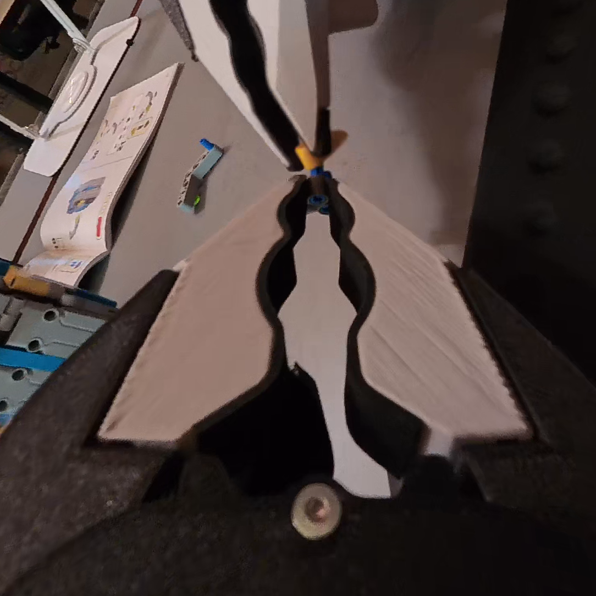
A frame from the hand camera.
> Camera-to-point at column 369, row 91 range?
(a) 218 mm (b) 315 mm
a
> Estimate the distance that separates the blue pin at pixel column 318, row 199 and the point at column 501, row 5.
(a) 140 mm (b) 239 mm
a
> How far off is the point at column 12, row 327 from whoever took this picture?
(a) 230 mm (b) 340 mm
a
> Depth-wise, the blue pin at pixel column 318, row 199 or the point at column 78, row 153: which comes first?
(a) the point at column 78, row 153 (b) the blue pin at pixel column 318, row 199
b
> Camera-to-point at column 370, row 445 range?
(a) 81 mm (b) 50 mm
a
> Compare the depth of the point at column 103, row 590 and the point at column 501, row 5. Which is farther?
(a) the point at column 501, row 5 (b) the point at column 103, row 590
a
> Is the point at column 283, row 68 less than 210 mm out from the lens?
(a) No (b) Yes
b
